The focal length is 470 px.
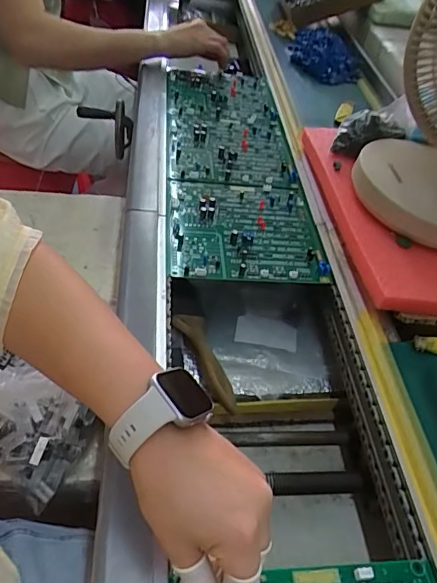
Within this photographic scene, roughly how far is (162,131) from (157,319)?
0.317 m

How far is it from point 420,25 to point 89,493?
649mm

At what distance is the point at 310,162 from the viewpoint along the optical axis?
2.160 ft

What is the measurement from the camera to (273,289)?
0.600m

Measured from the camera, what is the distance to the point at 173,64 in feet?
2.621

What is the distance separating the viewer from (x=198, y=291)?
1.948 ft

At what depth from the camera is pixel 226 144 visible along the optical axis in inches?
26.68

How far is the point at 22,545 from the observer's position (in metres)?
0.444

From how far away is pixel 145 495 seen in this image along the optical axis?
0.266m

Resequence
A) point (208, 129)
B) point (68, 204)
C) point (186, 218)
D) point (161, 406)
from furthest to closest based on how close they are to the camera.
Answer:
point (68, 204) > point (208, 129) > point (186, 218) > point (161, 406)

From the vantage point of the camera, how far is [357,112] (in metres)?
0.633

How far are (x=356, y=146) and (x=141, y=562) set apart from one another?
1.782ft

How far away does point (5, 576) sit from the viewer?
407mm

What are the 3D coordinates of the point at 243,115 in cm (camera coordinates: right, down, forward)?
(4.0, -27.8, 73.6)

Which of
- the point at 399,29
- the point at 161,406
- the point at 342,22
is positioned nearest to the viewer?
the point at 161,406

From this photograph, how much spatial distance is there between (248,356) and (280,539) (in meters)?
0.187

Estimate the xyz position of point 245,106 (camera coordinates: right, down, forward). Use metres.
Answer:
(0.044, -0.302, 0.759)

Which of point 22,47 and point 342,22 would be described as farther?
point 342,22

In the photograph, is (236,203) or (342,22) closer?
(236,203)

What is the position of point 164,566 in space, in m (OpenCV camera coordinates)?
(-0.037, 0.185, 0.314)

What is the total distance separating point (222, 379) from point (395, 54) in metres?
0.811

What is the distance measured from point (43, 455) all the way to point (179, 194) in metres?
0.346

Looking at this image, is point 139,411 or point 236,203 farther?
point 236,203
